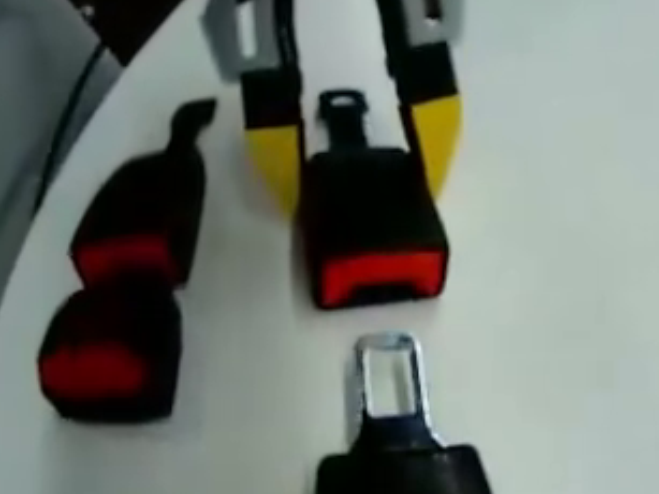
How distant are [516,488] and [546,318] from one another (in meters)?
0.069

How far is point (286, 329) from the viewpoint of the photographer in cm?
16.6

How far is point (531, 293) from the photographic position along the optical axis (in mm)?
170

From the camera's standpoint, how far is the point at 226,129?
0.857ft

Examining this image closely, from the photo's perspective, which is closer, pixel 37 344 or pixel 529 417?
pixel 529 417

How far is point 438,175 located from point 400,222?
1.59 inches

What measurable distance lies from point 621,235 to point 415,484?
16.3 cm

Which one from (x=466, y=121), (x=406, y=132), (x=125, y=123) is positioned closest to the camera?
(x=406, y=132)

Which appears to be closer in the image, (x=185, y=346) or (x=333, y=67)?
(x=185, y=346)

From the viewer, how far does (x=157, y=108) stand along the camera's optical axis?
293 mm

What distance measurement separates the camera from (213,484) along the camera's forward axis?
0.423 feet

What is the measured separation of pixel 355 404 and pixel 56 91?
0.320 m

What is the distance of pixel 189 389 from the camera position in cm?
15.2

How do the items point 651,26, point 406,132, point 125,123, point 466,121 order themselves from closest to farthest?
point 406,132, point 466,121, point 125,123, point 651,26

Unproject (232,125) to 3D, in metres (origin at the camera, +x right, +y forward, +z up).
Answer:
(-0.059, 0.263, 0.074)

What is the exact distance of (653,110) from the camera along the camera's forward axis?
0.283 meters

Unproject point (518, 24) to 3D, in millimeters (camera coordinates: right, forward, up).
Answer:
(173, 385, 229)

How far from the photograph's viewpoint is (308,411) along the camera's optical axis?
0.472ft

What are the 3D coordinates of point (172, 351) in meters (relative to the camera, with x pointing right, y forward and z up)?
(-0.055, 0.149, -0.034)

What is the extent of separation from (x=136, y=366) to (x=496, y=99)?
25.9 cm

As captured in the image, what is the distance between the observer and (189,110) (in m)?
0.272

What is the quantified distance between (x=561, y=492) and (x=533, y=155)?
0.179 meters

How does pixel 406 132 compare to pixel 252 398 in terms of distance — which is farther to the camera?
pixel 406 132
